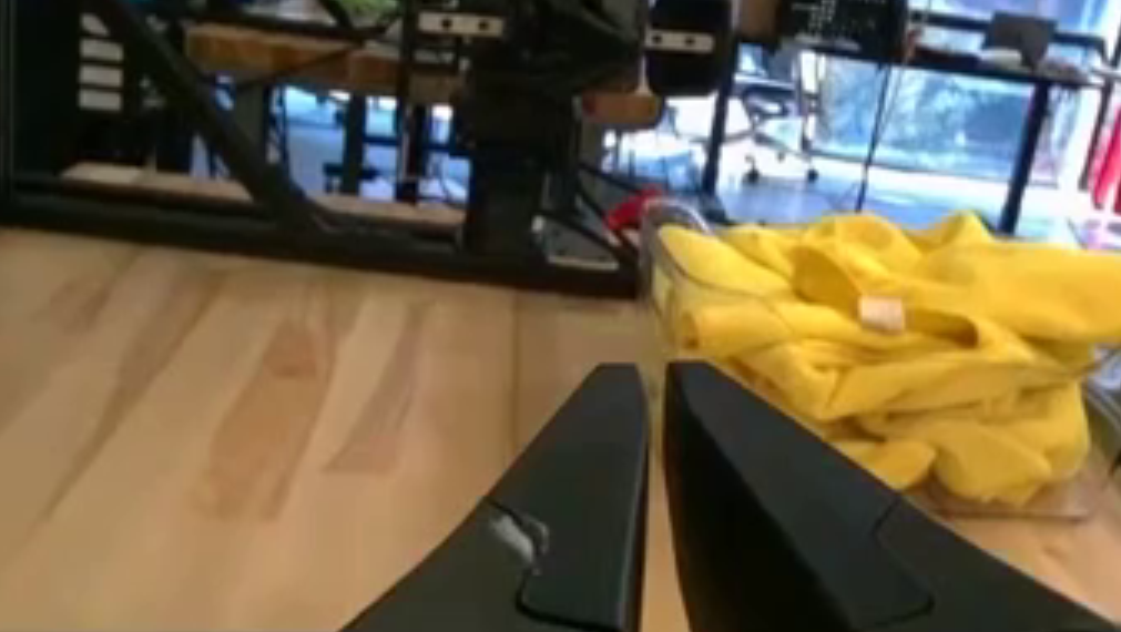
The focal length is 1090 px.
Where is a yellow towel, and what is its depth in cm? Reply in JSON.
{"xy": [919, 337], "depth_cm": 50.9}
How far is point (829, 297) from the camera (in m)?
0.54
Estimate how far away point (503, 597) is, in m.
0.06
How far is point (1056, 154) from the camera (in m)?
4.80
